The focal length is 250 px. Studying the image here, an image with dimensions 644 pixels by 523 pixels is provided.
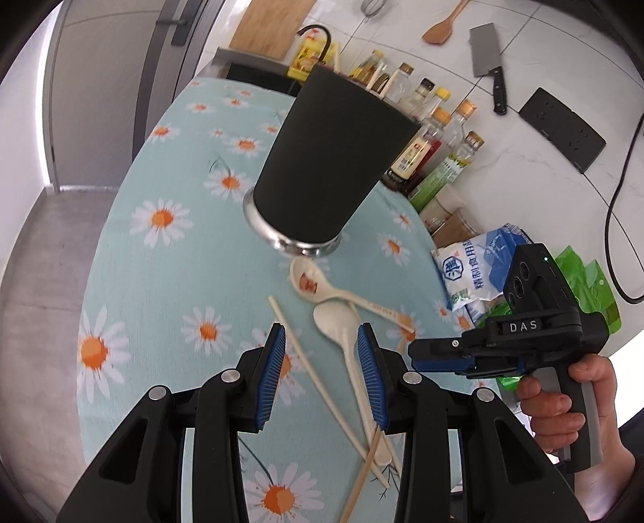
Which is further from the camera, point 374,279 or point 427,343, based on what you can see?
point 374,279

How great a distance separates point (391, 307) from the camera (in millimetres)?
267

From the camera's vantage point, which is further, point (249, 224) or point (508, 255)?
point (508, 255)

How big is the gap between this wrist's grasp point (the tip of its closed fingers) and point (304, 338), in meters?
0.070

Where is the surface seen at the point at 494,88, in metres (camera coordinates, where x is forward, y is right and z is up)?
(0.307, 0.343, 0.364)

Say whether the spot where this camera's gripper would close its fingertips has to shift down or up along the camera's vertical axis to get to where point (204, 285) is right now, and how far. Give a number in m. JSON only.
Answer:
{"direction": "up", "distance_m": 0.022}

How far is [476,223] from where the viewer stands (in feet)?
1.225

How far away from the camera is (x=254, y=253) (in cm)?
22.2

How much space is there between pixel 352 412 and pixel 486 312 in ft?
0.949

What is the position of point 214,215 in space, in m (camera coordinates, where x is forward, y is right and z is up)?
(0.224, -0.107, 0.052)

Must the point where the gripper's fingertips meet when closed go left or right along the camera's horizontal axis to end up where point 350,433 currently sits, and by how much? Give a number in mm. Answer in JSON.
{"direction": "right", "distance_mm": 21}

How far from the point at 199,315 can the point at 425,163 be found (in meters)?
0.473

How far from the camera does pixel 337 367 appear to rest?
7.61 inches

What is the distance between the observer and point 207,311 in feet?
0.553

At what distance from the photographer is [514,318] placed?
13.0 centimetres

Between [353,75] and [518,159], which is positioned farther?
[353,75]

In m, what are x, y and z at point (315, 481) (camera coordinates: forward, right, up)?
(0.126, -0.005, -0.148)

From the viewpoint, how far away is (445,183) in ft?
1.342

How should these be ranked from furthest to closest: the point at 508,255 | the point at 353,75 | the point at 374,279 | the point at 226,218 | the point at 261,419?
the point at 353,75, the point at 508,255, the point at 374,279, the point at 226,218, the point at 261,419

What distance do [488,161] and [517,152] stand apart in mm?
67

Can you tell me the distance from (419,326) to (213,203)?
0.265 m

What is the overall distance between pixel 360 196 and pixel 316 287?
3.68 inches

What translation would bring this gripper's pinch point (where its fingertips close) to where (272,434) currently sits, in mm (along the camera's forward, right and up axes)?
(7, -34, -76)

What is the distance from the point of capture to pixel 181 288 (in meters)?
0.168

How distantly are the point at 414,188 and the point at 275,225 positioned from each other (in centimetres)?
35.6

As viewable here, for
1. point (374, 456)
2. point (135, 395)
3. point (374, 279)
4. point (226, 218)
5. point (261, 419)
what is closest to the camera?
point (261, 419)

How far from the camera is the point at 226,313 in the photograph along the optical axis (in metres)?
0.176
